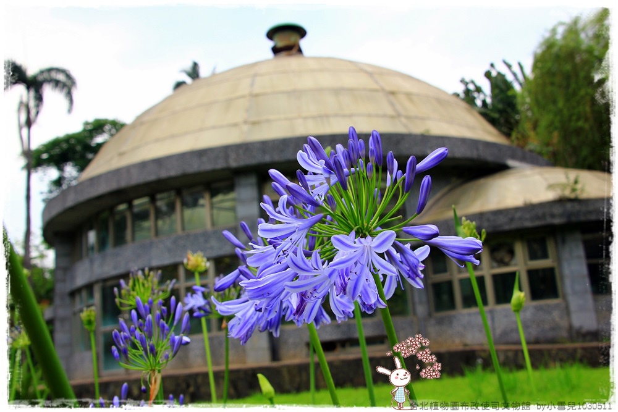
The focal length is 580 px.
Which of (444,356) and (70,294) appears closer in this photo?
(444,356)

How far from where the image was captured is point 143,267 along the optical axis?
570 inches

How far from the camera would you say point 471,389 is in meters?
6.11

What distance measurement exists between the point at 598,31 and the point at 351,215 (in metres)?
9.73

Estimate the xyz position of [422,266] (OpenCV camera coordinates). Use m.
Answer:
(0.28, 0.15, 1.42)

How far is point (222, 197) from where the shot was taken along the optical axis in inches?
567

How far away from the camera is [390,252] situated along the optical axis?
1.33 metres

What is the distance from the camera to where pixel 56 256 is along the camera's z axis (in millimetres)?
18531

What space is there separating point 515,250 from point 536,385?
7.57 m

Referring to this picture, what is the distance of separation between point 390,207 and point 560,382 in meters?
6.78

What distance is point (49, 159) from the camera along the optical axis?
118 ft

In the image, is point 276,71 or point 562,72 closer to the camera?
point 562,72

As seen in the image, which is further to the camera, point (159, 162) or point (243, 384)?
point (159, 162)

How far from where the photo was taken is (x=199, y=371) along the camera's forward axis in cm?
983

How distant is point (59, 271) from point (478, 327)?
13063mm

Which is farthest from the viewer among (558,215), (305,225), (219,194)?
(219,194)

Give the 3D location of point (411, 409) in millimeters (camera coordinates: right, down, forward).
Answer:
(273, 545, 1538)

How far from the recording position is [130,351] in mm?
2580

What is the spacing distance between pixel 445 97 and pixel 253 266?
18.7 m

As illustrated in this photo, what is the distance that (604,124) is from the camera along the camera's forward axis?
11594 mm

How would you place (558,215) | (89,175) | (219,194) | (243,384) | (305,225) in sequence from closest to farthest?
1. (305,225)
2. (243,384)
3. (558,215)
4. (219,194)
5. (89,175)

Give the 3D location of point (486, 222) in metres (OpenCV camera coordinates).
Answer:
(3.90, 0.37, 12.66)

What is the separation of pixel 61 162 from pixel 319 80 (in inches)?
952
